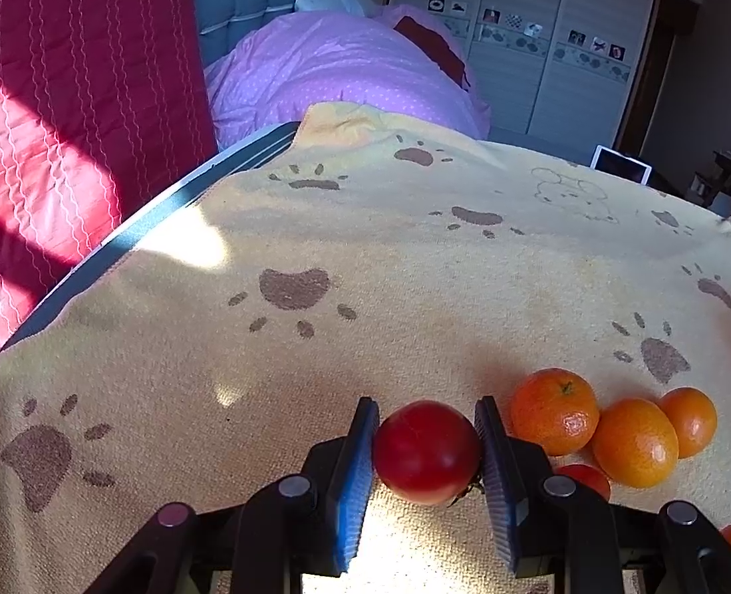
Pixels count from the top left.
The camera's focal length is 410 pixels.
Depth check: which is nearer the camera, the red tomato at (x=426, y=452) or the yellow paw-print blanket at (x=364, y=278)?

The red tomato

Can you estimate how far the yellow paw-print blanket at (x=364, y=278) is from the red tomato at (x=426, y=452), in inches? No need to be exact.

6in

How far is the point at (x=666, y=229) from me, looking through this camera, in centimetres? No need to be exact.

38cm

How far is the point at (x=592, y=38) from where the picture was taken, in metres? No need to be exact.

2.66m

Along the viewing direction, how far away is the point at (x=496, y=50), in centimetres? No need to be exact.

304cm

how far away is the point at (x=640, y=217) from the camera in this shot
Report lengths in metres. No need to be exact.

0.39m

